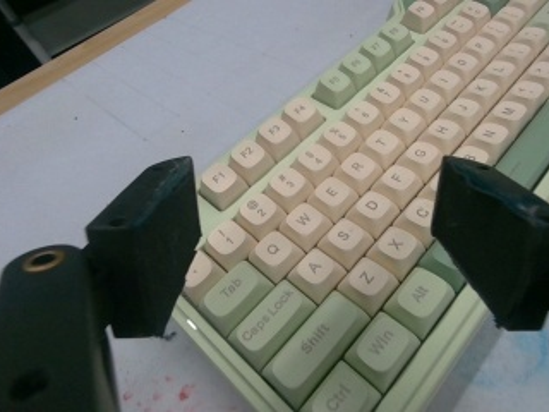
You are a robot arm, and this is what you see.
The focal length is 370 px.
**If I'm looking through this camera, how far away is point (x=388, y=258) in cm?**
14.3

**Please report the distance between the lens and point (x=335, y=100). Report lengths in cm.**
20.2

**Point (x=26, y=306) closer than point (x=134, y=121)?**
yes

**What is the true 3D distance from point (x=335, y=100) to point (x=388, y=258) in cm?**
9.8

